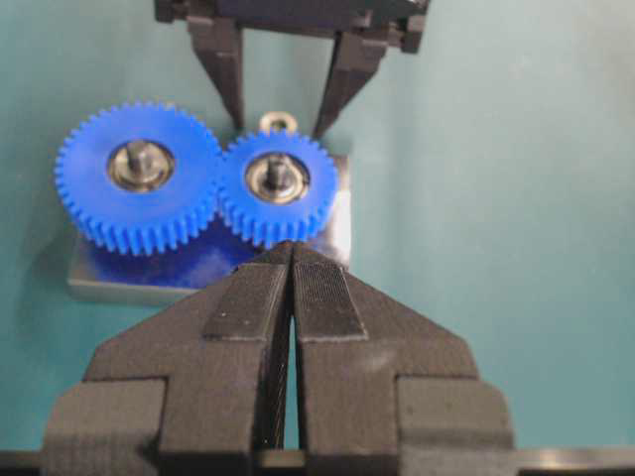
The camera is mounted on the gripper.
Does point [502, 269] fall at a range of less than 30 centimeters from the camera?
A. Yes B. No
B

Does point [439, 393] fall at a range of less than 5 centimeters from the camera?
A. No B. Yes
A

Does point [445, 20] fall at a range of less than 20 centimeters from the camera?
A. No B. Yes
A

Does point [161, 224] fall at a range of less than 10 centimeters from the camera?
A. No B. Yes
A

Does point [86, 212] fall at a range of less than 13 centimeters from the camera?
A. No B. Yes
A

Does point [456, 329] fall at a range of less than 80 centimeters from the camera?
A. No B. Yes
B

